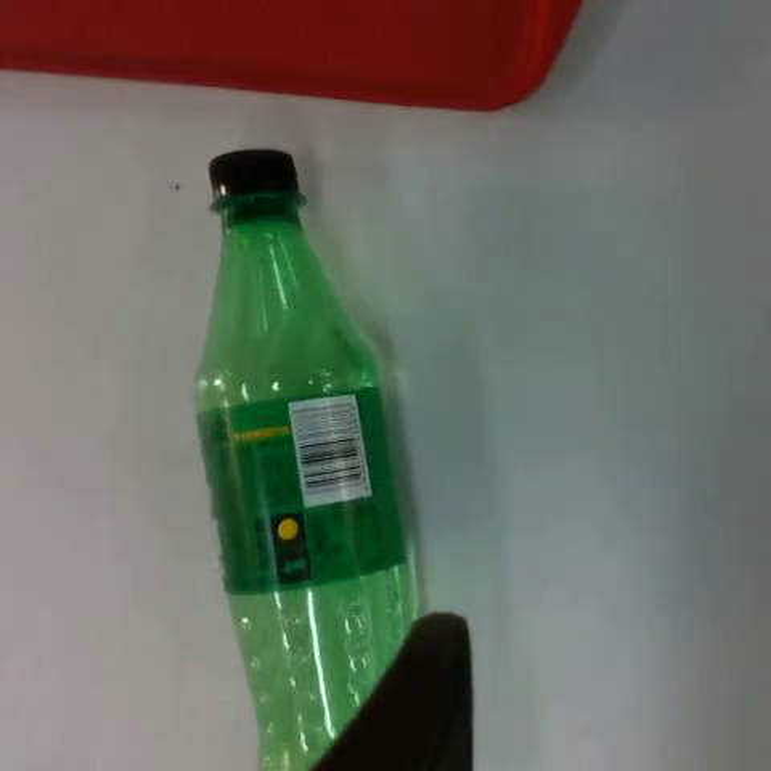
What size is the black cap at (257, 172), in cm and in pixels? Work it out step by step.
True span ~ 2.8 cm
Opposite edges: (211, 178), (294, 168)
Apparent span = sqrt((294 - 211)**2 + (178 - 168)**2) = 84 px
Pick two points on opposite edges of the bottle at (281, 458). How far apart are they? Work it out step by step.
True span ~ 6.0 cm
Opposite edges: (205, 471), (386, 442)
Apparent span = sqrt((386 - 205)**2 + (471 - 442)**2) = 183 px
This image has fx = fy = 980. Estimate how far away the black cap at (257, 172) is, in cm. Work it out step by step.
Depth = focal length * true span / apparent span = 980 * 2.8 / 84 = 32.7 cm
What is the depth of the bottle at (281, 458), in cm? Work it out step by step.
Depth = focal length * true span / apparent span = 980 * 6.0 / 183 = 32.1 cm
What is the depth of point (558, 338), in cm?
36.2
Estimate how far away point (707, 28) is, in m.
0.357
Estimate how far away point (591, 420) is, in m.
0.360
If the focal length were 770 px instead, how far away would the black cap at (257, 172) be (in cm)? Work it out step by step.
Depth = focal length * true span / apparent span = 770 * 2.8 / 84 = 25.7 cm
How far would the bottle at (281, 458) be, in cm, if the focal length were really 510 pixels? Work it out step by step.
Depth = focal length * true span / apparent span = 510 * 6.0 / 183 = 16.7 cm
